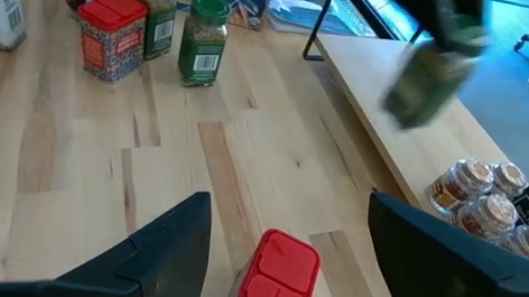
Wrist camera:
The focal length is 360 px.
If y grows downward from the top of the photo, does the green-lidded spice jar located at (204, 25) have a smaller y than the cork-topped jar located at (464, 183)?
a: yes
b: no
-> a
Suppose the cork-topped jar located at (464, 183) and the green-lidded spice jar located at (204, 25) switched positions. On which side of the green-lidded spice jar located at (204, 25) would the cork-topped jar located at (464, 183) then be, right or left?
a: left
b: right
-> a
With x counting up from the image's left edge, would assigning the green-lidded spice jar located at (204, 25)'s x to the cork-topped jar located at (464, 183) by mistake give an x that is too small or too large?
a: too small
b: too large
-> a
